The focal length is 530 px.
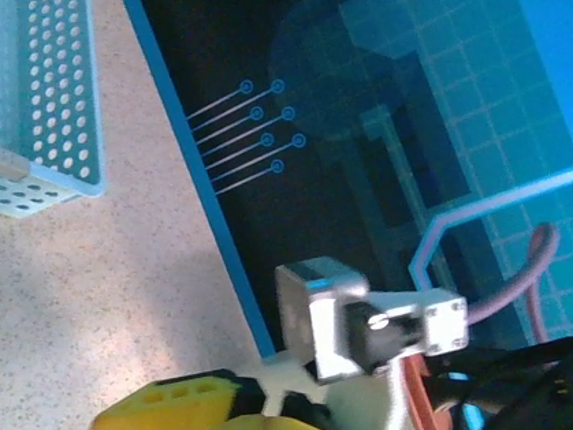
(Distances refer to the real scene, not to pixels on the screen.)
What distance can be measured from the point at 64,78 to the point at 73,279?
162mm

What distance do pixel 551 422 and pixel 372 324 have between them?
78 millimetres

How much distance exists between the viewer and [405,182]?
638 mm

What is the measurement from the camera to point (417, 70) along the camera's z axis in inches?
24.56

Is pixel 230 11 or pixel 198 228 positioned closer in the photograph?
pixel 198 228

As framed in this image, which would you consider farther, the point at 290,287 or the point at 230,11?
the point at 230,11

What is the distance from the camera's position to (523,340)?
60.9 centimetres

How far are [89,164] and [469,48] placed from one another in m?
0.432

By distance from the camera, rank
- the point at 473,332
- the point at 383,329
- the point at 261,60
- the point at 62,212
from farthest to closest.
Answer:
the point at 261,60 → the point at 473,332 → the point at 62,212 → the point at 383,329

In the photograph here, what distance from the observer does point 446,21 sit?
0.609m

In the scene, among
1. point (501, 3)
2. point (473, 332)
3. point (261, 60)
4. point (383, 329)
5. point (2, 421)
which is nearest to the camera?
point (383, 329)

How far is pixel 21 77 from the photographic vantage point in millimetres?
449

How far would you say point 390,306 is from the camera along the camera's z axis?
7.31 inches

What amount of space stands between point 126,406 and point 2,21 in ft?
1.283

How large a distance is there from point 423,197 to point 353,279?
1.520 ft

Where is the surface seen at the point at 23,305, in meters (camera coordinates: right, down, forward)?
(-0.192, 0.066, 0.374)

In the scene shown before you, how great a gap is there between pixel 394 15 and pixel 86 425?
531 mm

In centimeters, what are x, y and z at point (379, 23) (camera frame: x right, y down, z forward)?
(10.6, -21.9, 63.3)

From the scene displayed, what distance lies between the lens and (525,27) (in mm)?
583

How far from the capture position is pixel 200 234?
0.636 metres

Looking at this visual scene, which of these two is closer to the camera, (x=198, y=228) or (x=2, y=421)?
(x=2, y=421)

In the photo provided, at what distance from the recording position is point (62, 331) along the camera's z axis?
0.396 m

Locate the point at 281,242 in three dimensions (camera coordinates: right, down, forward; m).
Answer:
(-0.008, 0.036, 0.697)
